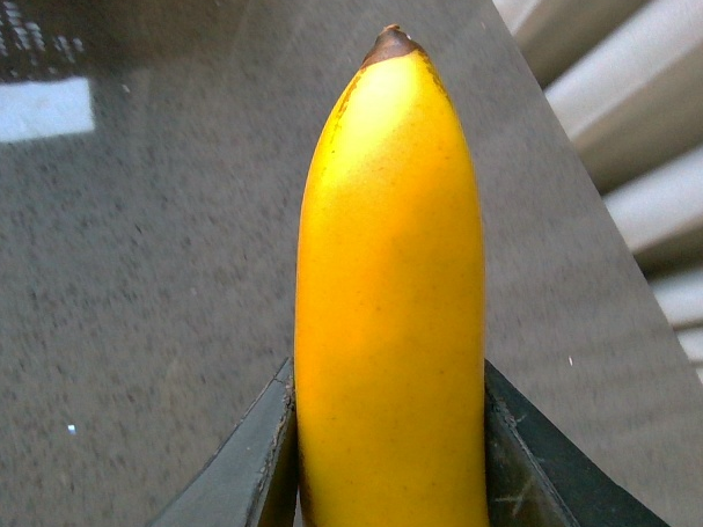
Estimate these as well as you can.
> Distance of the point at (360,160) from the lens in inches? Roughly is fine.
approximately 3 inches
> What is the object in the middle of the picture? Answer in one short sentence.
It is a yellow banana.
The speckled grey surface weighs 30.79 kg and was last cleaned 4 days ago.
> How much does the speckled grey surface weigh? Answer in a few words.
30.79 kg
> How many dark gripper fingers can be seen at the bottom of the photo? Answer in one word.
Two
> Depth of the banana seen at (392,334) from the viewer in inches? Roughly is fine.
approximately 3 inches
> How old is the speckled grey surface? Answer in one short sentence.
The photo can't show how old the surface is.
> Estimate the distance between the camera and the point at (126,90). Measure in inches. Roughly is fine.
approximately 11 inches
